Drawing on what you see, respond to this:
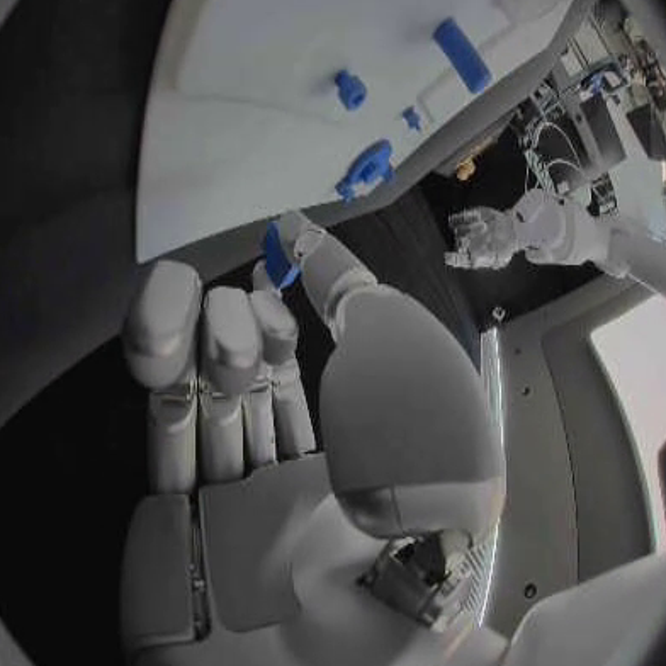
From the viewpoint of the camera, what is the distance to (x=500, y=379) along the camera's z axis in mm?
1957

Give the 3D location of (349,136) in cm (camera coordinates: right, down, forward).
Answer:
(1.6, -13.6, 17.1)

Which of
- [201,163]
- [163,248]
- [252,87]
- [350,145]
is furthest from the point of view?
[350,145]

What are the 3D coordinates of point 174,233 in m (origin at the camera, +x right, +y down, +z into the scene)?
(-0.110, -0.056, 0.130)

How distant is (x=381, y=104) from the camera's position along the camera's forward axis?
0.486ft

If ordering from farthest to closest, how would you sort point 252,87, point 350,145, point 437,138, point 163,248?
point 437,138
point 350,145
point 163,248
point 252,87

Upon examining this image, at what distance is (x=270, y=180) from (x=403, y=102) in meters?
0.135

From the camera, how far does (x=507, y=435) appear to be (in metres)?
1.501

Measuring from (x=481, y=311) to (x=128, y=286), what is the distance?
3.287 metres

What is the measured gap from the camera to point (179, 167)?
86 millimetres

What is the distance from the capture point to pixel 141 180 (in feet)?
0.244

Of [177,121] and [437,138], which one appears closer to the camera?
[177,121]

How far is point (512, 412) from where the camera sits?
1.606 metres

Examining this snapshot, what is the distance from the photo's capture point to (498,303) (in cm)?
247.1

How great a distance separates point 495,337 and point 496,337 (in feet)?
0.072

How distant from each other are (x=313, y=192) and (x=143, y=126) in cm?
19.9

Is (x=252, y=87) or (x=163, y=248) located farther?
(x=163, y=248)

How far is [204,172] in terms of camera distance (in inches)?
4.05

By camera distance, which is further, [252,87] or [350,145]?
[350,145]

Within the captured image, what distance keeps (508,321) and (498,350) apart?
0.434 m

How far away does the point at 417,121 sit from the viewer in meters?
0.184

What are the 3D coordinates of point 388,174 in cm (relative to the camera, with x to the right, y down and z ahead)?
(8.2, -18.2, 29.4)

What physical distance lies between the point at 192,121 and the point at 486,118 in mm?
648
